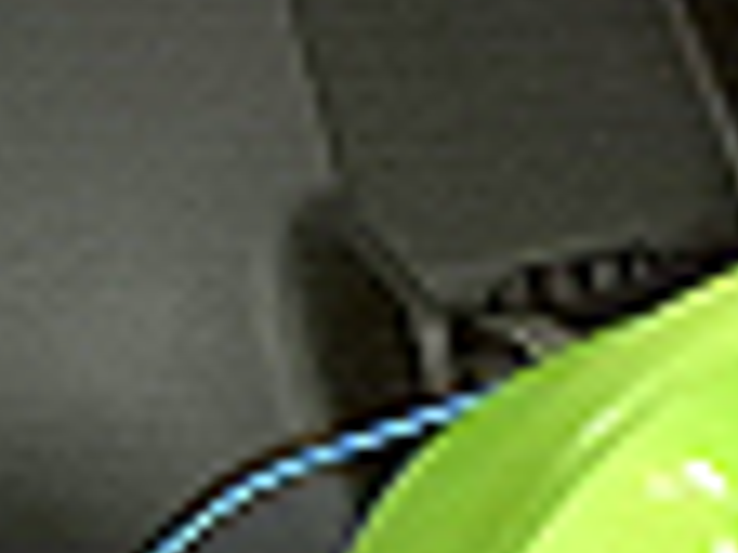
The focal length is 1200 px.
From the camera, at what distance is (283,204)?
0.435 metres

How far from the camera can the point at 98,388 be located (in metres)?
0.401

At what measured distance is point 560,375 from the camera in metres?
0.144

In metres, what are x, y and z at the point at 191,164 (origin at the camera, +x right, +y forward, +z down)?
(-0.063, 0.427, -0.040)

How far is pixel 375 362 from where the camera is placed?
0.429m

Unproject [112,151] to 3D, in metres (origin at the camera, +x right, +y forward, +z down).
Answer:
(-0.090, 0.418, -0.045)

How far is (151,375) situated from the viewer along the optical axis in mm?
408

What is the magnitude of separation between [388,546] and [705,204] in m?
0.421

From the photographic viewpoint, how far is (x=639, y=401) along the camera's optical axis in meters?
0.135

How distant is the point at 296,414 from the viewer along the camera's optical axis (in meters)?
0.419

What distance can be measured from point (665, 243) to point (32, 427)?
0.276m

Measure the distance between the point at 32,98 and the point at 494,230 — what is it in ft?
0.638

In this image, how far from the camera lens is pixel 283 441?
0.416 m

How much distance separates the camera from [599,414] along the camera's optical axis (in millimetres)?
138

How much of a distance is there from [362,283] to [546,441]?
294 mm

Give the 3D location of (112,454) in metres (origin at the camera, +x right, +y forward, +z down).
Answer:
(-0.086, 0.399, 0.061)

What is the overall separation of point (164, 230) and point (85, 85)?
0.196ft

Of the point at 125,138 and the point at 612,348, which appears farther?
the point at 125,138

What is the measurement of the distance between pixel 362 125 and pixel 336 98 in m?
0.015

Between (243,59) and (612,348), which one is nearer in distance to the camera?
(612,348)

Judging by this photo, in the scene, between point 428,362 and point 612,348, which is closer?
point 612,348
